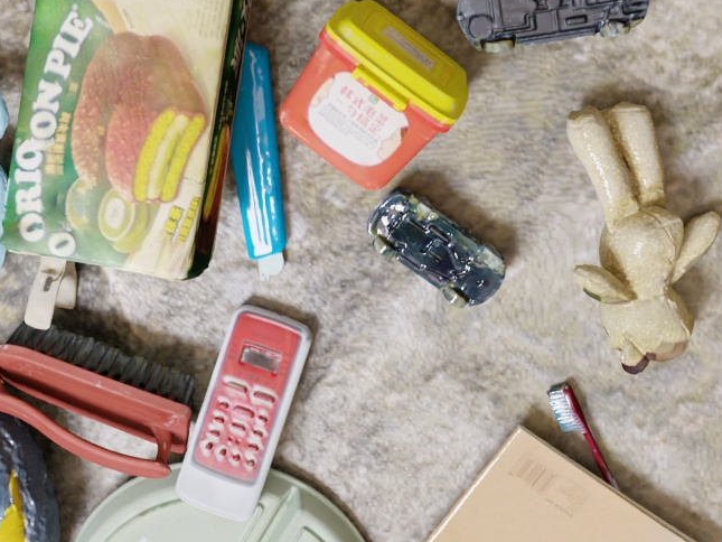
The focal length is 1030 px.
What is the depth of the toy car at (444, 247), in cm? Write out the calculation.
Edge pixels: (375, 207), (495, 293)
Actual size ~ 9.0 cm
Apparent size = sqrt((495 - 375)**2 + (293 - 207)**2) = 148 px
Depth = focal length * actual size / apparent size = 1030 * 9.0 / 148 = 62.6 cm
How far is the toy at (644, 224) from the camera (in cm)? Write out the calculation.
Edge pixels: (623, 102), (637, 373)
Actual size ~ 15.8 cm
Apparent size = sqrt((637 - 623)**2 + (373 - 102)**2) = 271 px
Depth = focal length * actual size / apparent size = 1030 * 15.8 / 271 = 60.1 cm
